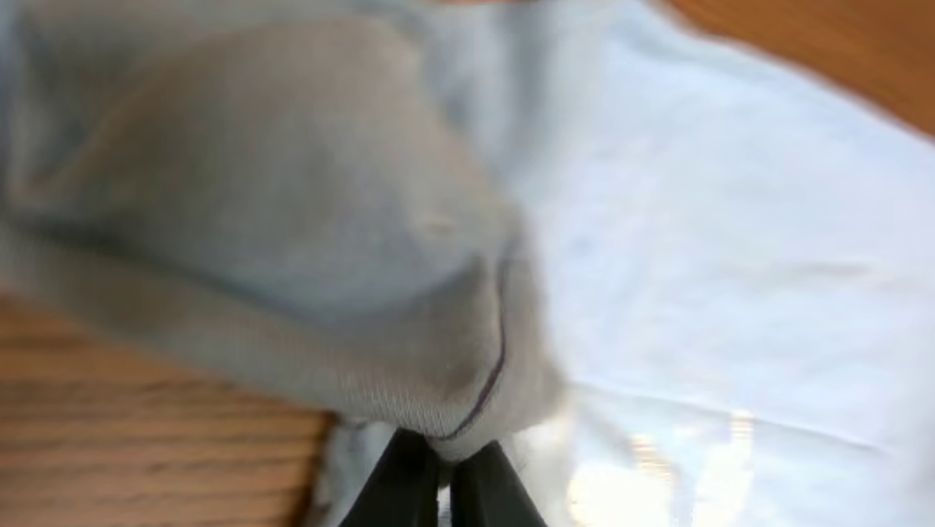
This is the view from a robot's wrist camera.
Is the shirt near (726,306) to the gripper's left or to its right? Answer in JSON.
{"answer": "right"}
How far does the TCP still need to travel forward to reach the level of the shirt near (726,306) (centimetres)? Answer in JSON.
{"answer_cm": 9.9}
